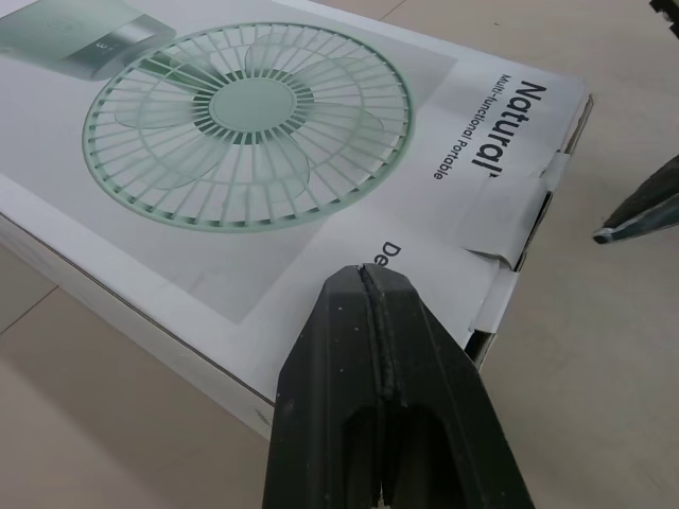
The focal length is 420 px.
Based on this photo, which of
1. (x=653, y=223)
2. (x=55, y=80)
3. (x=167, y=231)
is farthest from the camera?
(x=55, y=80)

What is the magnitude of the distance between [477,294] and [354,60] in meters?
0.099

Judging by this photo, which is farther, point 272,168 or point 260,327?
point 272,168

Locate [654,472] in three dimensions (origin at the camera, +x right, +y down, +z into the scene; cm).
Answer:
(11.0, 7.7, 14.6)

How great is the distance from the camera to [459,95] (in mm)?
139

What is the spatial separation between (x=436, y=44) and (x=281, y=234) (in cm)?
10.4

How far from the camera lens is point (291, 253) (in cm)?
10.0

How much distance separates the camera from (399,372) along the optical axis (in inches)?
2.43

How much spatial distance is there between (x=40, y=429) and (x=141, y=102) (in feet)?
0.414

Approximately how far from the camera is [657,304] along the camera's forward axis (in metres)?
0.184

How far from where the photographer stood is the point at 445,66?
148 mm

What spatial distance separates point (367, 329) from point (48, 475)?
0.479 feet

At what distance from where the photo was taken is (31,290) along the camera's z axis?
0.190m

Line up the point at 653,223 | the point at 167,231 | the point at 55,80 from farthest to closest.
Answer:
1. the point at 55,80
2. the point at 167,231
3. the point at 653,223

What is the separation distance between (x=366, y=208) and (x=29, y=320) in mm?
165

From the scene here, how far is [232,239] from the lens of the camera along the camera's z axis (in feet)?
0.338

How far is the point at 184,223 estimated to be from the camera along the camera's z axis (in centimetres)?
10.6

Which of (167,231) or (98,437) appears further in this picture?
(98,437)

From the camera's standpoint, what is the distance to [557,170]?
11.8cm

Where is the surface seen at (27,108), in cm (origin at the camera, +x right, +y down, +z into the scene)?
(-10.6, -4.9, 14.0)

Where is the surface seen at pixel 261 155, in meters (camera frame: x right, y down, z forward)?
(-0.023, -0.028, 0.121)

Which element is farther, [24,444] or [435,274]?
[24,444]

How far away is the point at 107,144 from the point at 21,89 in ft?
0.174
